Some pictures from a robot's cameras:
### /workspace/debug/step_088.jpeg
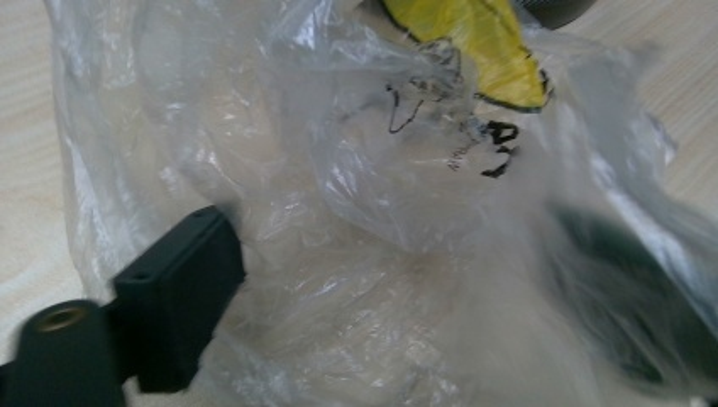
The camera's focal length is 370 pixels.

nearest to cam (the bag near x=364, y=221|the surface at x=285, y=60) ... bag near x=364, y=221
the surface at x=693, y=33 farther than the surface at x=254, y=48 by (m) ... 0.059
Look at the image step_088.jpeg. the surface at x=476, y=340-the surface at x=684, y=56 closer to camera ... surface at x=476, y=340
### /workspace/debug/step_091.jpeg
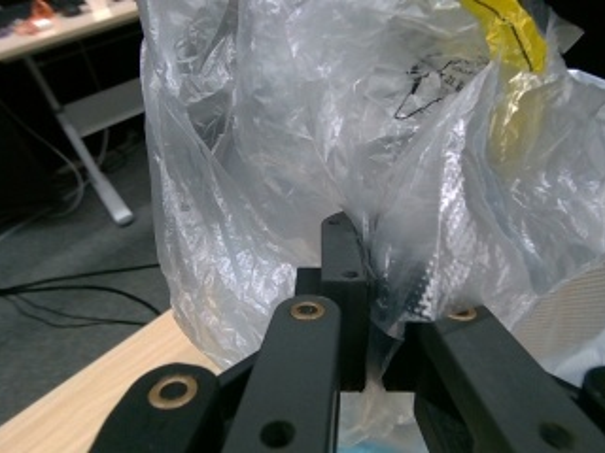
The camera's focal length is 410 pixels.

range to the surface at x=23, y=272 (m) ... 1.561
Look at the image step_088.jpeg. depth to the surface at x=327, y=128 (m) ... 0.109
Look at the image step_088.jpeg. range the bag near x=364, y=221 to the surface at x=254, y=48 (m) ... 0.079
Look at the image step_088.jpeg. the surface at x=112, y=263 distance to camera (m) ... 0.084
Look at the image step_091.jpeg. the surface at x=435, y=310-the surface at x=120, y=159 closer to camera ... surface at x=435, y=310
